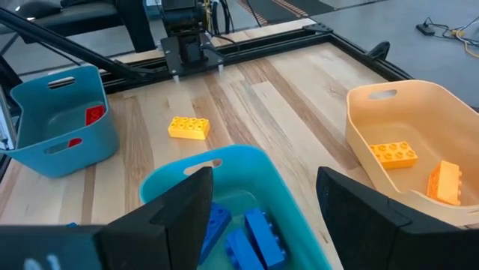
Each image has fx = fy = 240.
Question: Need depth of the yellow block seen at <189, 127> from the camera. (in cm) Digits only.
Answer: 40.6

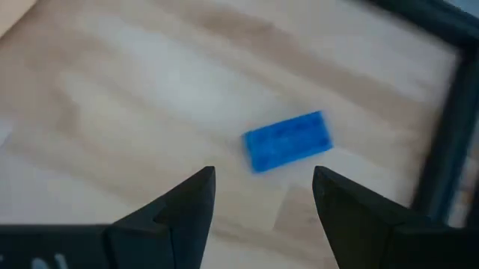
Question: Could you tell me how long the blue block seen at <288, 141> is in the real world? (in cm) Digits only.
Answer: 6.7

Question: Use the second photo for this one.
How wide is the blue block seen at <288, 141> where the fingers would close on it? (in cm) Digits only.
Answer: 3.3

